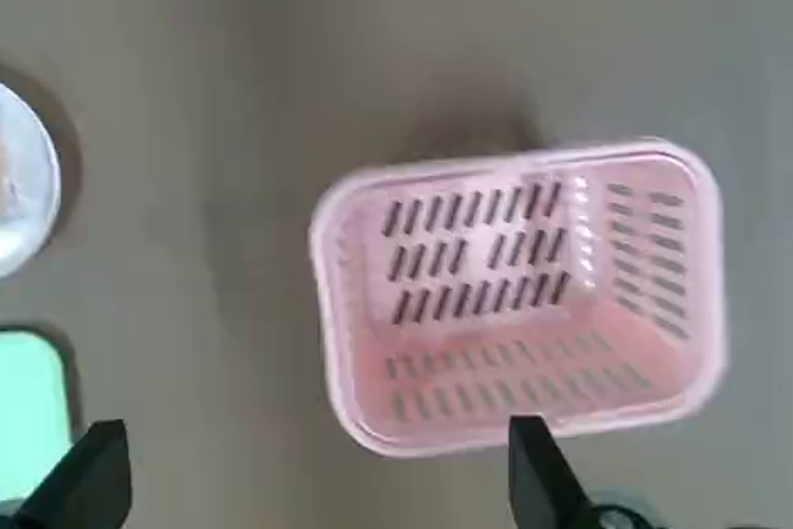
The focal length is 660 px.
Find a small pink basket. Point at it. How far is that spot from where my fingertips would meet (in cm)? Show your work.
Where the fingertips would meet: pixel (324, 421), depth ≈ 15.6 cm
Small pink basket: pixel (533, 283), depth ≈ 59.8 cm
Ahead = object depth − fingertip depth = 59.8 − 15.6 = 44.2 cm
Right of the fingertips ≈ 16.6 cm
Down from the fingertips ≈ 2.8 cm
Distance = √(ahead² + right² + down²) = √(44.2² + 16.6² + 2.8²) = 47.3 cm
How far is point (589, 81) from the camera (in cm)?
57.9
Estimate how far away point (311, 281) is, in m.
0.592
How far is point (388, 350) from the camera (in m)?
0.585
